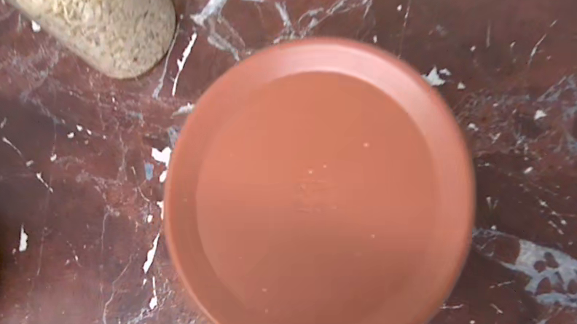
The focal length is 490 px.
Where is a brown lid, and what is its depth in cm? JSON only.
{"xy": [322, 176], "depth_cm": 12.7}
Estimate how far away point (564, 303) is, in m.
0.22
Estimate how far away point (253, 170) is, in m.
0.13
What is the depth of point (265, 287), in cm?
12.7
